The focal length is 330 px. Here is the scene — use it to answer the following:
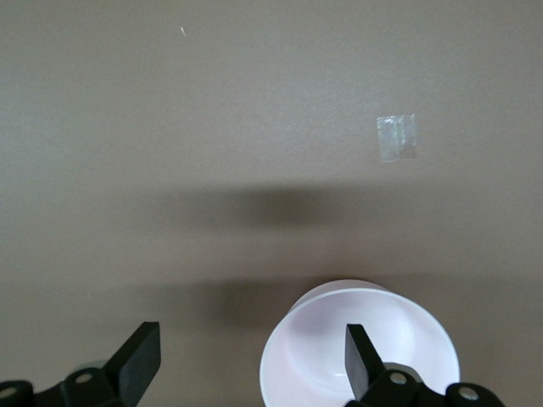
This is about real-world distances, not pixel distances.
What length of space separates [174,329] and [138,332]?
0.124 metres

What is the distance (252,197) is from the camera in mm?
232

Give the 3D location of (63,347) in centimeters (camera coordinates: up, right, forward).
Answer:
(-11.3, -16.9, 26.2)

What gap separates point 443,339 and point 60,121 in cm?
29.2

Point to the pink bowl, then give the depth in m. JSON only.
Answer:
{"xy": [322, 365], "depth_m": 0.244}

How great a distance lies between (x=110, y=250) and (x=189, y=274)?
2.47 inches

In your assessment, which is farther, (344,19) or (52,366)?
(52,366)

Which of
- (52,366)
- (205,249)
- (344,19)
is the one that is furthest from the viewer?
(52,366)

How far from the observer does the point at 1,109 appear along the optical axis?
0.236 metres

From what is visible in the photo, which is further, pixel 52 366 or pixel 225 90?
pixel 52 366

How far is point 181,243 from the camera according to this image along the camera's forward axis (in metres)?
0.241

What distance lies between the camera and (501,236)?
0.733 feet

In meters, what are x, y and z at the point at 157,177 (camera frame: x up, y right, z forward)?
(0.021, -0.084, 0.235)

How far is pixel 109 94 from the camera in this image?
0.229 meters

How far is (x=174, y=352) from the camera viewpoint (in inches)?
10.03

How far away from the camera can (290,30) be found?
0.702ft

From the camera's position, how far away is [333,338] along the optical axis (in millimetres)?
241

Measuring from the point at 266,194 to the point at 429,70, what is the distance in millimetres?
134
